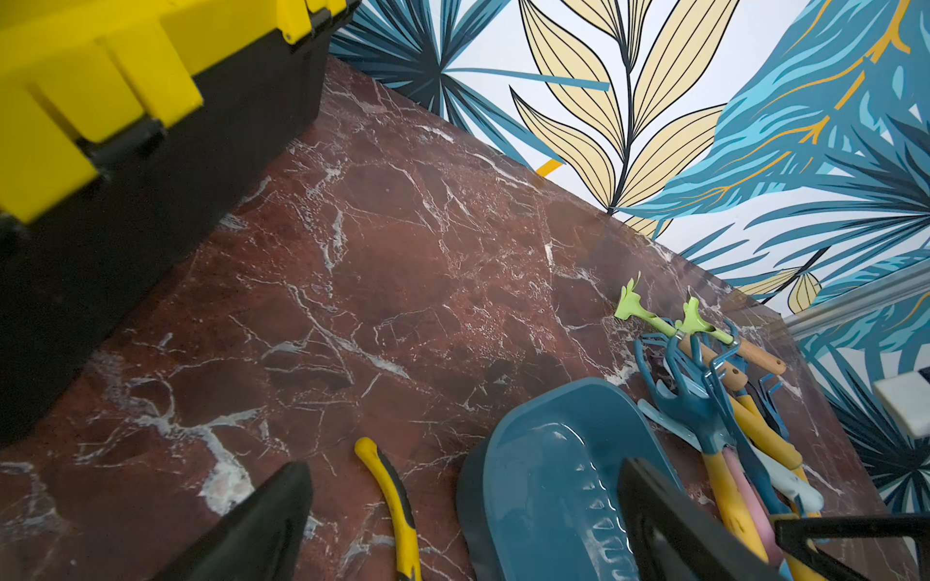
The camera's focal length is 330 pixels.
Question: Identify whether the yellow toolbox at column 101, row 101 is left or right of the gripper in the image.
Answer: left

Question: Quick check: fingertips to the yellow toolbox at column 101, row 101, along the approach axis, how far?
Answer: 0.058 metres

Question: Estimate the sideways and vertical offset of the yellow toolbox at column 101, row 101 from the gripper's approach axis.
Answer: 0.118 metres to the left, 0.091 metres up

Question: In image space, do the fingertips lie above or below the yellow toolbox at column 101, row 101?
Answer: below

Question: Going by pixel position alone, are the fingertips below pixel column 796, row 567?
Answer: no

